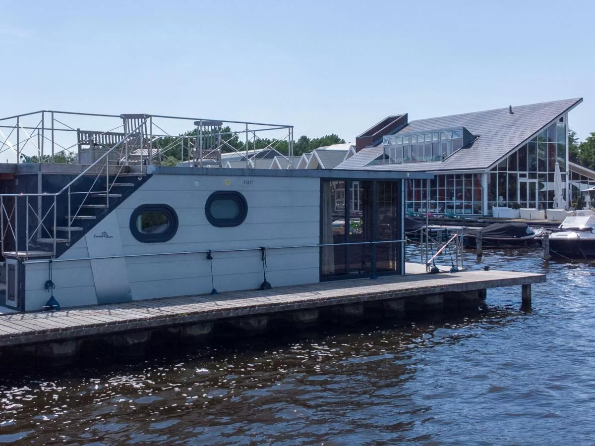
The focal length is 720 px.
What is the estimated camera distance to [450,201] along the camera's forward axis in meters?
52.1

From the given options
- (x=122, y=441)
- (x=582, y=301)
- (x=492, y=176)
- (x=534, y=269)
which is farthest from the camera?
(x=492, y=176)

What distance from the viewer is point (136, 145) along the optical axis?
1459 centimetres

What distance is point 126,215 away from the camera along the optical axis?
522 inches

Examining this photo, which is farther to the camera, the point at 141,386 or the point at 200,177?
the point at 200,177

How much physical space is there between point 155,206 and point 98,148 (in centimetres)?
209

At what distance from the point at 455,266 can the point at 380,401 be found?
9.04 metres

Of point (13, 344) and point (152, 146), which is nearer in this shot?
point (13, 344)

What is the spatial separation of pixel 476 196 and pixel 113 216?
40259 mm

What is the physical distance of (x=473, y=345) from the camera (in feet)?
48.1

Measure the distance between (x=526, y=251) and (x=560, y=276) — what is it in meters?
9.25

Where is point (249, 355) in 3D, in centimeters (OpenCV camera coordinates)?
(-87, 242, 1308)

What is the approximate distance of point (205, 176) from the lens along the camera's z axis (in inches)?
566

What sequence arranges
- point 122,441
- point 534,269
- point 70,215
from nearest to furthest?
1. point 122,441
2. point 70,215
3. point 534,269

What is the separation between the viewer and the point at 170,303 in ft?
43.3

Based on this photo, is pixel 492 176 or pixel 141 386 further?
pixel 492 176

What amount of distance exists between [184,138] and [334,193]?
3.62 meters

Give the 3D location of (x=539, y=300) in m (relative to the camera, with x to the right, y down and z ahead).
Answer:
(6.85, 2.20, 20.77)

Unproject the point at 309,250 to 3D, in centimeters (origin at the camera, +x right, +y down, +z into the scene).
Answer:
(26, 61, 1597)

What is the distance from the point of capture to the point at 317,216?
1602cm

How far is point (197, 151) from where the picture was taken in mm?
15321

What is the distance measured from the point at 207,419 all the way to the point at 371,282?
7.26 metres

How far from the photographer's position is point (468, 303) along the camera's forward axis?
17.7 metres
